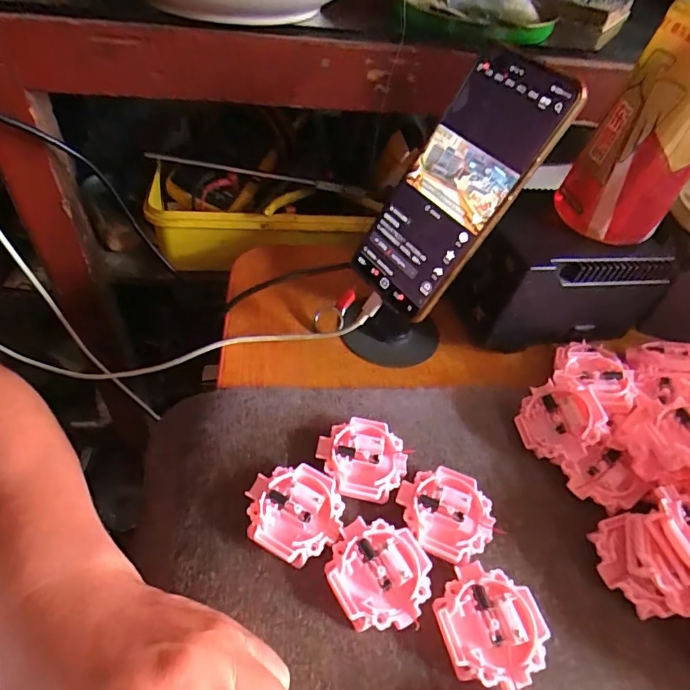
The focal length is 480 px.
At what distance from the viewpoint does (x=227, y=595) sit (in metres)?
0.25

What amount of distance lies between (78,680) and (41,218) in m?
0.38

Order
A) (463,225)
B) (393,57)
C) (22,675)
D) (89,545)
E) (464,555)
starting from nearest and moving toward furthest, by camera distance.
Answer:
(22,675) < (89,545) < (464,555) < (463,225) < (393,57)

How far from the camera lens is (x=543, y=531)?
29.3 cm

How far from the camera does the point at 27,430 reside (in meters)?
0.28

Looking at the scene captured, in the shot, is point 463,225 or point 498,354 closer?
point 463,225

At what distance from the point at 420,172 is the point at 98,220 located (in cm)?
35.2

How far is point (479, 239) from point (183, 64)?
25.2 centimetres

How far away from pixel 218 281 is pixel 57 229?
16.4cm

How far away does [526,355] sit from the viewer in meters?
0.40

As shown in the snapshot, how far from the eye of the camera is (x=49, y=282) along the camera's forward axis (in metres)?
0.47

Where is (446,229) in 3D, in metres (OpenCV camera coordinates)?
(0.065, -0.075, 0.312)

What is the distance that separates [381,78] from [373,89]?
0.41 inches

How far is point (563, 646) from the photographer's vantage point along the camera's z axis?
0.25 metres

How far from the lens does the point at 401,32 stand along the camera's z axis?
0.35 metres

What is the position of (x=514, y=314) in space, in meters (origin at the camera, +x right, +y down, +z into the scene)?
(0.127, -0.023, 0.365)

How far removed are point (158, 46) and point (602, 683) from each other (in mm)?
468

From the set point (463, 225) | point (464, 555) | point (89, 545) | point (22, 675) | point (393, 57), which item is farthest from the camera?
point (393, 57)

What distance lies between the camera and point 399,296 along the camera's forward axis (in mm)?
335

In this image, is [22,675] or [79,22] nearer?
[22,675]

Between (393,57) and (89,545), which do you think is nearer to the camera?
(89,545)

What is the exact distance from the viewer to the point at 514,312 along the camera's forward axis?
0.36 meters

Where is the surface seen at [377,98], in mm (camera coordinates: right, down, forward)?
(25, -193, 374)
